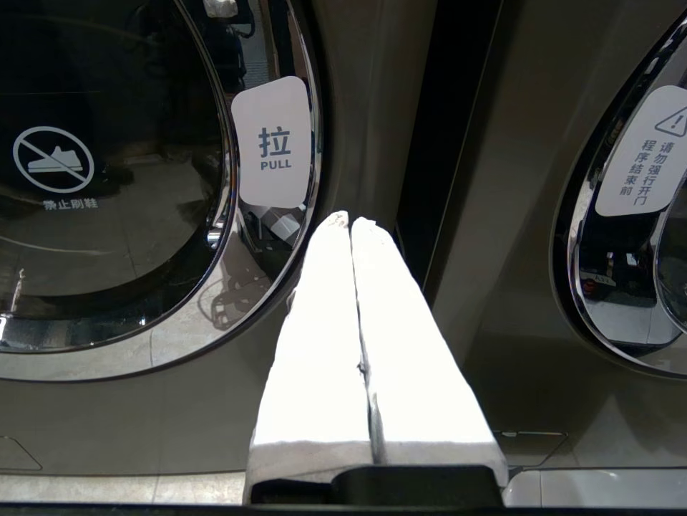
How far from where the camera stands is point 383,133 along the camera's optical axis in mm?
338

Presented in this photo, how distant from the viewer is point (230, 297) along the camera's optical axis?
16.45 inches

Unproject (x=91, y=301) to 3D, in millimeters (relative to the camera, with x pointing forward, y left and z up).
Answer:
(436, 245, -42)

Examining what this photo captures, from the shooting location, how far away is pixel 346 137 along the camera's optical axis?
0.332m

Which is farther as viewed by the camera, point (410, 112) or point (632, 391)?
point (632, 391)

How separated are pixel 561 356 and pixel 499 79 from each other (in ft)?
1.044

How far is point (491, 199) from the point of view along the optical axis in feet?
1.277

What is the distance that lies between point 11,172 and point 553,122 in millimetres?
386

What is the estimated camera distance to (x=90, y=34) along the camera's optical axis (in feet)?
0.882

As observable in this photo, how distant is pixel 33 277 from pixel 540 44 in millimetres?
440

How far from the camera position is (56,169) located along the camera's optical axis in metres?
0.325

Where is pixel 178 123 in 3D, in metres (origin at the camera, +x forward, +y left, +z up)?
(0.312, 0.113, 0.091)

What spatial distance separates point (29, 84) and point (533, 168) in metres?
0.351

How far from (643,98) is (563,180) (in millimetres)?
70

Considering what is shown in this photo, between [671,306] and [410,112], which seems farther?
[671,306]

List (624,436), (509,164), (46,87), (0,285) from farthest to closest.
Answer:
(624,436) > (0,285) > (509,164) > (46,87)

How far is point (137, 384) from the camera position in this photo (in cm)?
51.0

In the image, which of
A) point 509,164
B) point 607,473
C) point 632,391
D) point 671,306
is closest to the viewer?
point 509,164

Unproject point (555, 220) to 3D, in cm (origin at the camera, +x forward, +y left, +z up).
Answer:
(38.9, -16.8, 3.0)

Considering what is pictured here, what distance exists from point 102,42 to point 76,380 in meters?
0.369

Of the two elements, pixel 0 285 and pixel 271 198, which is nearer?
pixel 271 198

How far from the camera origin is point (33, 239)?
368mm

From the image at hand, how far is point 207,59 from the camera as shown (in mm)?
280
